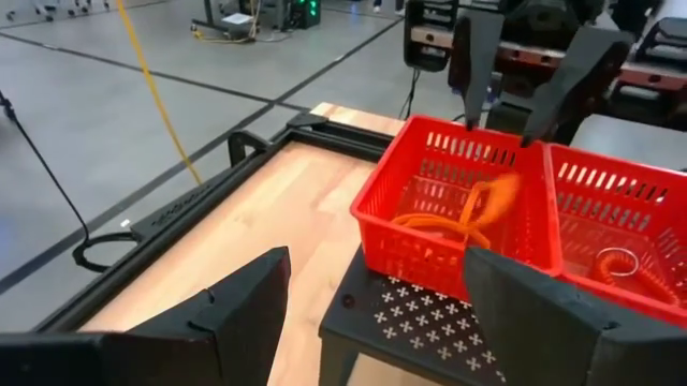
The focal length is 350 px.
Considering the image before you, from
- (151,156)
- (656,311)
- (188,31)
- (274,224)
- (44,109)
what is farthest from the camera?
(188,31)

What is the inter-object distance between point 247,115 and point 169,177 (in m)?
0.821

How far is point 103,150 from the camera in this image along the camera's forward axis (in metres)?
2.065

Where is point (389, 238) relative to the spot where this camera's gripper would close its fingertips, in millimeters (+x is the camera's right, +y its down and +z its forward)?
(14, 5, 87)

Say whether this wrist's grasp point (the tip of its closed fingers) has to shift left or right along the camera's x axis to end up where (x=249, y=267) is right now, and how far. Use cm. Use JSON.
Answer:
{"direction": "left", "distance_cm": 3.4}

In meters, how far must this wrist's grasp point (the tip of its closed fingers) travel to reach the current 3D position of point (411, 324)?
0.116

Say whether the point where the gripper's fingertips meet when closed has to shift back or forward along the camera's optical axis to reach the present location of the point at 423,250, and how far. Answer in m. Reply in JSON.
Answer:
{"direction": "forward", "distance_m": 0.084}

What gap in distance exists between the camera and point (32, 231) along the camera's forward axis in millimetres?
1546

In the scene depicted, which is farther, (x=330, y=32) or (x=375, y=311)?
(x=330, y=32)

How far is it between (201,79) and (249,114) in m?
0.782

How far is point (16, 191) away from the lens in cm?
174.9

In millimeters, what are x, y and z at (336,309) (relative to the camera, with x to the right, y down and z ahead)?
(-6, 68, 210)

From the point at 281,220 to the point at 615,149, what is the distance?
237.8cm

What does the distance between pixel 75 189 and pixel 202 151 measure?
65.6 cm

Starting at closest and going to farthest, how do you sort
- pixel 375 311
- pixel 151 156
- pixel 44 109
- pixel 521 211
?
pixel 375 311 → pixel 521 211 → pixel 151 156 → pixel 44 109

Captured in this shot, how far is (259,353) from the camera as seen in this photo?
0.259ft

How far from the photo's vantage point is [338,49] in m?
3.806

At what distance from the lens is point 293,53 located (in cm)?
364.7

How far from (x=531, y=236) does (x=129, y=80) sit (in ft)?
11.198

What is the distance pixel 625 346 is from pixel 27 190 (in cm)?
238.3

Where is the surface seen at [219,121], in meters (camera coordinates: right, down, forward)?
(-0.883, -0.521, 2.416)

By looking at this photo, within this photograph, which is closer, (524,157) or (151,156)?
(524,157)

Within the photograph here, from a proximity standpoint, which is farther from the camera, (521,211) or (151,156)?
(151,156)

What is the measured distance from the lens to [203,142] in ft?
7.195

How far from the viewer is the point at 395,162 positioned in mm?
262

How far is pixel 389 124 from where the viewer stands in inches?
27.40

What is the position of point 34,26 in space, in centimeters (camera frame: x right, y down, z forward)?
(-342.8, -187.5, 379.7)
